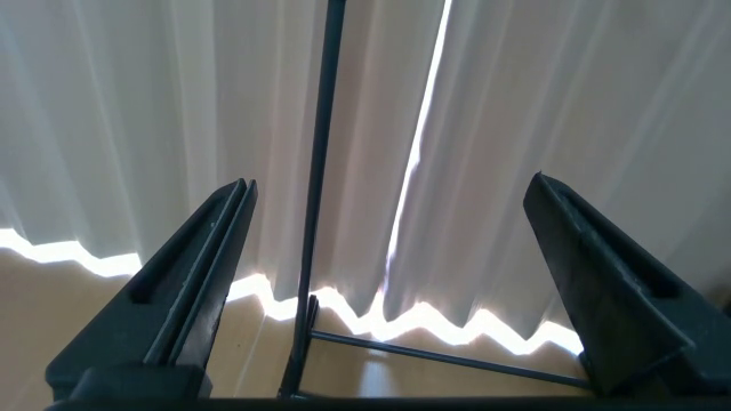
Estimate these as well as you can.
> what depth is the spot at (588, 134) at
70.1 cm.
> Estimate how far from the lens the spot at (265, 283) is.
101.9 cm.
> Report the depth value at the spot at (472, 94).
68.0 cm.
> Please estimate how far the spot at (688, 208) lies from the spot at (520, 112).
42.0 cm.
> What's the distance between the spot at (588, 134) and the spot at (265, 283)?
83.5 cm.
